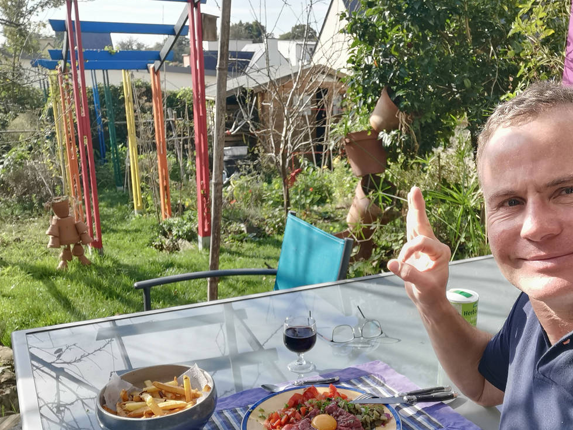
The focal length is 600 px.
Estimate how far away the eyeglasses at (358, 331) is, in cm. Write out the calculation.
Edge pixels: (328, 341), (362, 311)
Real size across the line of sight ~ 14.5 cm
Apparent size = sqrt((362 - 328)**2 + (341 - 311)**2) = 45 px
Depth = focal length * real size / apparent size = 600 * 14.5 / 45 = 193.3 cm
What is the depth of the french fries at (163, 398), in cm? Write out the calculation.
Edge pixels: (105, 387), (210, 389)
Real size across the line of sight ~ 22.7 cm
Apparent size = sqrt((210 - 105)**2 + (389 - 387)**2) = 105 px
Depth = focal length * real size / apparent size = 600 * 22.7 / 105 = 129.7 cm
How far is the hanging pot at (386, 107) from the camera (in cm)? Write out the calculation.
Edge pixels: (384, 87), (384, 130)
Real size across the line of sight ~ 34.5 cm
Apparent size = 130 - 87 = 43 px
Depth = focal length * real size / apparent size = 600 * 34.5 / 43 = 481.4 cm
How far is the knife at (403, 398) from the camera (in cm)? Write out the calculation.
Edge pixels: (352, 403), (457, 395)
Real size across the line of sight ~ 25.1 cm
Apparent size = sqrt((457 - 352)**2 + (403 - 395)**2) = 105 px
Depth = focal length * real size / apparent size = 600 * 25.1 / 105 = 143.4 cm
